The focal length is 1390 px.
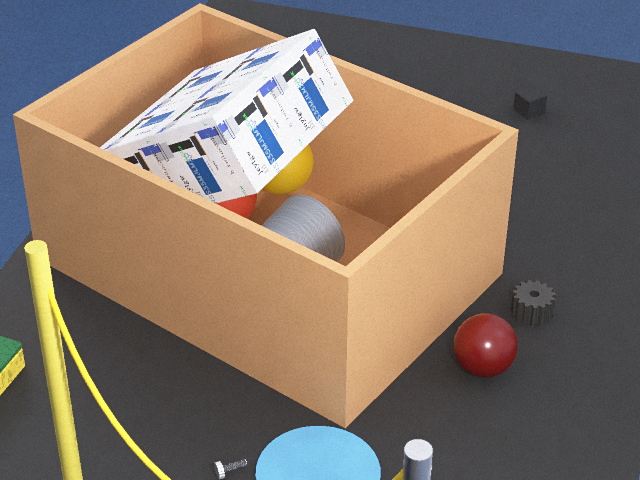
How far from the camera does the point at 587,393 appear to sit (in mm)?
1229

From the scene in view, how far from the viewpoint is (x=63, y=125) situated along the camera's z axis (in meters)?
1.313

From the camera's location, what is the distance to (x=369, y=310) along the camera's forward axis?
1.142 m

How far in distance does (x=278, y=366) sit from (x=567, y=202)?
40.7cm

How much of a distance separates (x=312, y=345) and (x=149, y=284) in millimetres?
190

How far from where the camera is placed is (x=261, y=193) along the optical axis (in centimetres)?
145.2

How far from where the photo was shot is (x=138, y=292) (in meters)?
1.288

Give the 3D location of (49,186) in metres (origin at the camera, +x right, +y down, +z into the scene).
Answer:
(-0.252, -0.050, 1.290)

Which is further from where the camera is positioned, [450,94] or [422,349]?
[450,94]

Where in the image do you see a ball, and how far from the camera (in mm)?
(485, 345), 1207 mm

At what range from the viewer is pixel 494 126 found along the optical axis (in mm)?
1254

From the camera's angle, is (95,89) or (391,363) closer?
(391,363)

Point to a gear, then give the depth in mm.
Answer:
(533, 303), 1287 mm

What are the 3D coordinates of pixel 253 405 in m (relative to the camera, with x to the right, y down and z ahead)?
(-0.058, 0.145, 1.215)

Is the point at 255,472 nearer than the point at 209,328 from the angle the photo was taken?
Yes

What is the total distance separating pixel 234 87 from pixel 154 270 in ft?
0.594

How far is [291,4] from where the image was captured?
3.256 metres

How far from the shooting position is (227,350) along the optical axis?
124.6 cm

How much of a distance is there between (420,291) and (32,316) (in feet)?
1.219
